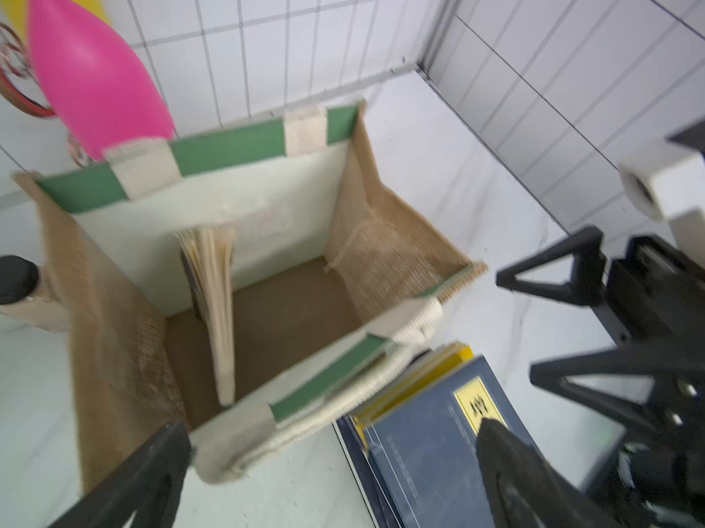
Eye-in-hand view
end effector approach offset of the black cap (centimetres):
18
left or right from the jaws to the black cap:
left
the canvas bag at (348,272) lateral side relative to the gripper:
right
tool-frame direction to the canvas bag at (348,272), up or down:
down
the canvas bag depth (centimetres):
37
